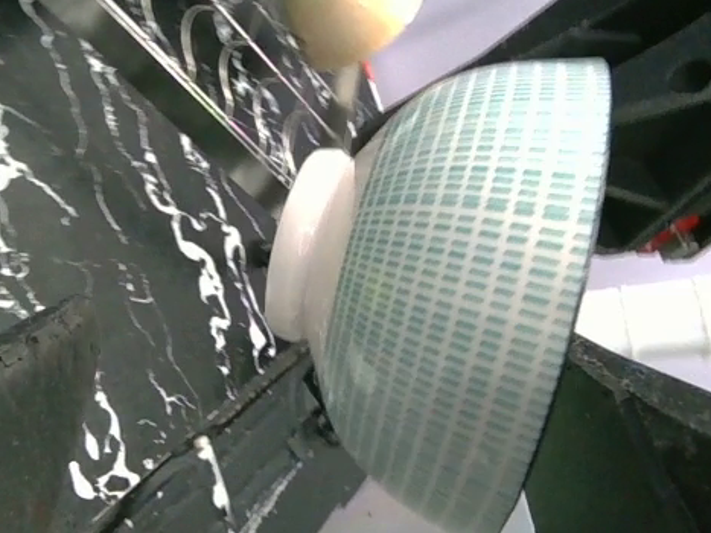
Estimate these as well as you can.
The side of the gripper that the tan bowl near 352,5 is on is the right.
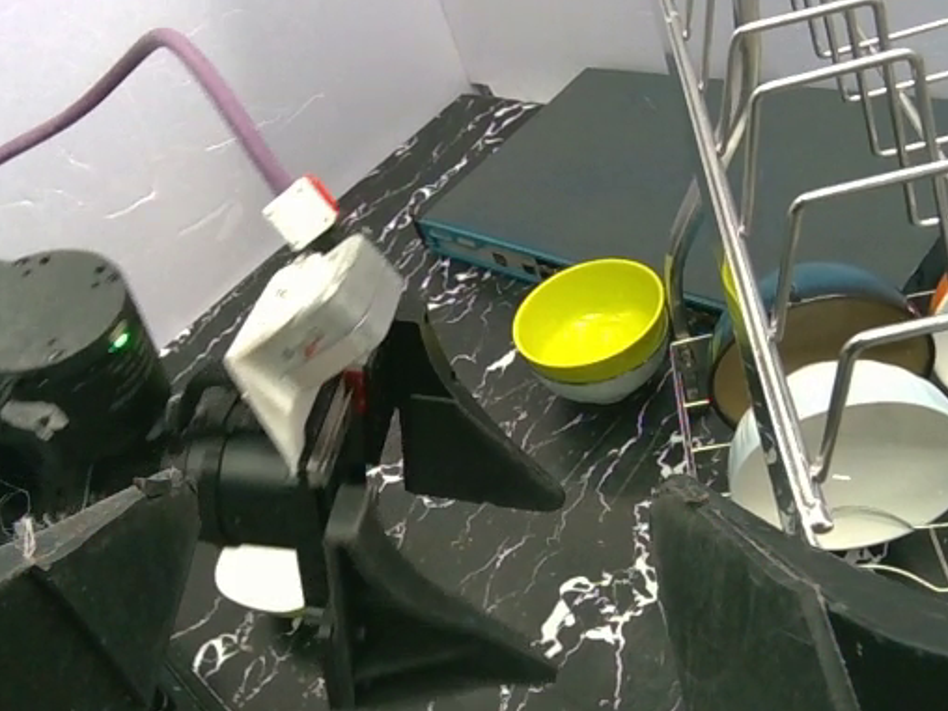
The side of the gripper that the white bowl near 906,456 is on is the right.
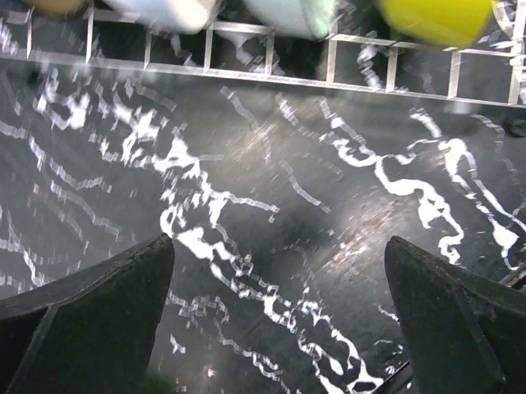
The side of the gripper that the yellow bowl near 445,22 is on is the right.
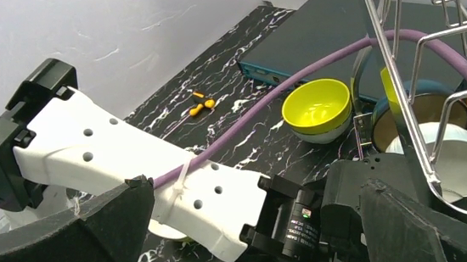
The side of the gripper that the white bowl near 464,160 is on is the right.
